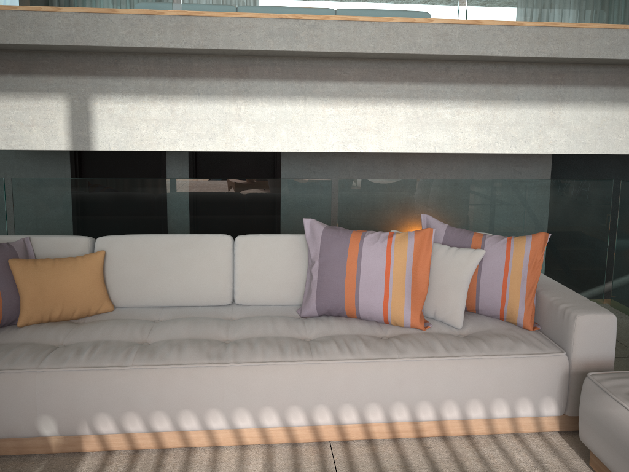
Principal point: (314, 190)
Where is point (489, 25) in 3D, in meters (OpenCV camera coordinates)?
(0.99, -0.93, 3.07)

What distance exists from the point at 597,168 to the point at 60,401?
753 centimetres

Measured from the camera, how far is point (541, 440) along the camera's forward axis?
2.41m

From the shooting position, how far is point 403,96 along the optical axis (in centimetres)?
338

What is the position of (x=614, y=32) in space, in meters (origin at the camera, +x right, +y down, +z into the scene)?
(1.74, -0.92, 3.15)

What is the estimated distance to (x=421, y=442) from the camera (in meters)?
2.38

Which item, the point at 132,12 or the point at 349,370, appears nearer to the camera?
the point at 349,370

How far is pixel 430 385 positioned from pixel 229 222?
201 cm

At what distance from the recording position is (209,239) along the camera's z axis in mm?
2964

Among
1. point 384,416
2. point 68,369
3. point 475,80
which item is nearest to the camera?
point 68,369

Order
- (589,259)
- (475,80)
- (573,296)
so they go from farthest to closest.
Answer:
(589,259) > (475,80) > (573,296)

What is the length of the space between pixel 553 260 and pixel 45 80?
3.73 m

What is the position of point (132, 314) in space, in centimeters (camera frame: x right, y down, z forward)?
(-94, 64, 281)

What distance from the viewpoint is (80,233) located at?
12.5ft

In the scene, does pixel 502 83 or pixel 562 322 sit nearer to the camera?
pixel 562 322

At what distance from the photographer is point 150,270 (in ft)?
9.48

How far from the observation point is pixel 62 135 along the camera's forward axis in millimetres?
3216

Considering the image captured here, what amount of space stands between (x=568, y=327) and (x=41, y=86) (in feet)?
10.1

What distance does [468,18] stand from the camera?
10.7 feet

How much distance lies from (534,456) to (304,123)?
83.0 inches

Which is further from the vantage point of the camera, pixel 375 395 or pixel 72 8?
pixel 72 8

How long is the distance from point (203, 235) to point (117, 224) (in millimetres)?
1132

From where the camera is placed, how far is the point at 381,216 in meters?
3.98
